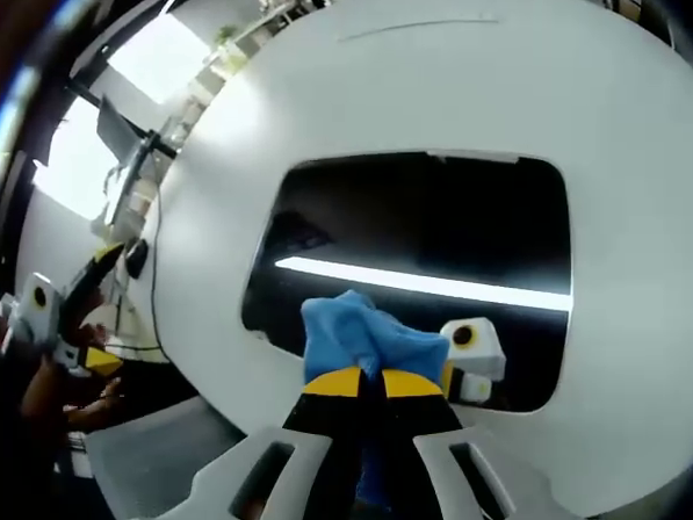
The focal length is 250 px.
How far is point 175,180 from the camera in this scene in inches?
16.97

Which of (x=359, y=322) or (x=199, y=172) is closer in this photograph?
(x=359, y=322)

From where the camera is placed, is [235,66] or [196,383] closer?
[196,383]

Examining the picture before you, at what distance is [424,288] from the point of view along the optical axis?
0.132m

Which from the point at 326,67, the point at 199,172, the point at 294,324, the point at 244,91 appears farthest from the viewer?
the point at 244,91

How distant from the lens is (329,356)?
11.5cm

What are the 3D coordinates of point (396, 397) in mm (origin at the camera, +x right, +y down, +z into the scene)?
(18, 52, 80)

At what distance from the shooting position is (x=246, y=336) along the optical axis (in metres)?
0.188

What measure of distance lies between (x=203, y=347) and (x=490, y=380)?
25.5 cm

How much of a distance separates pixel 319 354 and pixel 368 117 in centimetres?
20.5

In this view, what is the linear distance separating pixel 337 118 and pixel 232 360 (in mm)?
255

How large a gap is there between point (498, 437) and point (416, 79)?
1.009 feet

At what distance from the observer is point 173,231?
1.111 feet

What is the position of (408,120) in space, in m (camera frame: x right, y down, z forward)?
(0.052, -0.121, 0.182)

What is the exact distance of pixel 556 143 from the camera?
0.383 ft

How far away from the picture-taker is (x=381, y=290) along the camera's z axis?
5.67 inches

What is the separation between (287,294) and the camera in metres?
0.175

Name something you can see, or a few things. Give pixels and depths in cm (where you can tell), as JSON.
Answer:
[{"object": "soft blue cloth", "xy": [353, 334], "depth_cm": 11.3}, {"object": "mirror", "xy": [440, 224]}]
